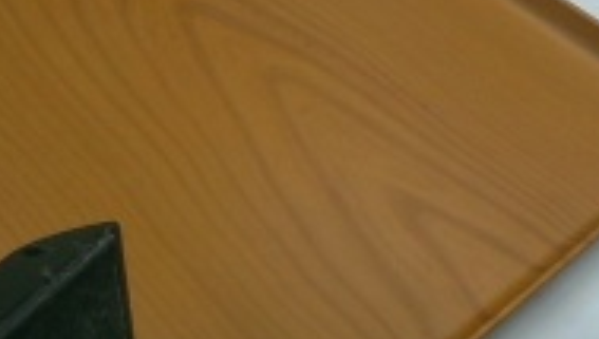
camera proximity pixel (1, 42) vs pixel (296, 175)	pixel (296, 175)
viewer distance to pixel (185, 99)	280 millimeters
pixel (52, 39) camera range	309 millimeters
